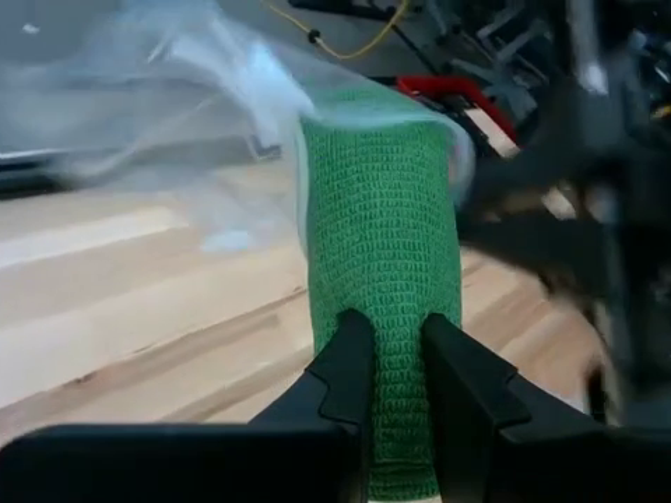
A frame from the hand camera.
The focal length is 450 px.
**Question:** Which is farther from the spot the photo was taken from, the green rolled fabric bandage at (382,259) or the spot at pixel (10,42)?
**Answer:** the spot at pixel (10,42)

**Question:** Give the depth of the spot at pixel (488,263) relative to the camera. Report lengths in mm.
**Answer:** roughly 502 millimeters

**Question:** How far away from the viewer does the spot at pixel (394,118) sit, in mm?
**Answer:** roughly 121 millimeters

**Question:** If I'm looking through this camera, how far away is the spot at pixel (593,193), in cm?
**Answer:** roughly 14.1 centimeters

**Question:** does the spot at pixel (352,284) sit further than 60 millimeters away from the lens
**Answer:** yes

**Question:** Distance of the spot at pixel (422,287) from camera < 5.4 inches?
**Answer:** yes

